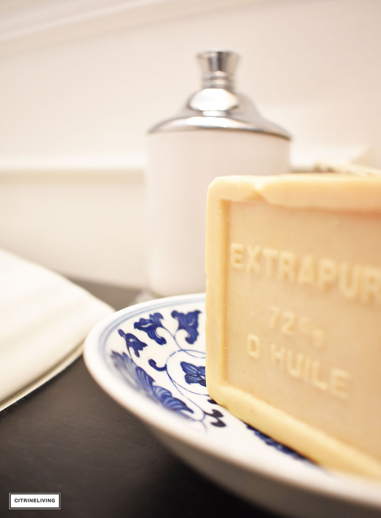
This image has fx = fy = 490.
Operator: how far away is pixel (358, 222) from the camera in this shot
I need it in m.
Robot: Somewhere near 0.201 m.
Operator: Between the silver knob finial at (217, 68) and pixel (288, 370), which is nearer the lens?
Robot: Pixel (288, 370), it seems.
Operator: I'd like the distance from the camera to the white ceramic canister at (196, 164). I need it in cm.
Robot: Estimated at 34.8 cm.
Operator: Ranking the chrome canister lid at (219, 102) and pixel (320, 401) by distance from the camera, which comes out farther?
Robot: The chrome canister lid at (219, 102) is deeper.
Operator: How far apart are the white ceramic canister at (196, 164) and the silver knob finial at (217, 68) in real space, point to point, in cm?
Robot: It comes to 7.5 cm.
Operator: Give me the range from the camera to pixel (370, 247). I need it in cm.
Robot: It's 19.9 cm away.
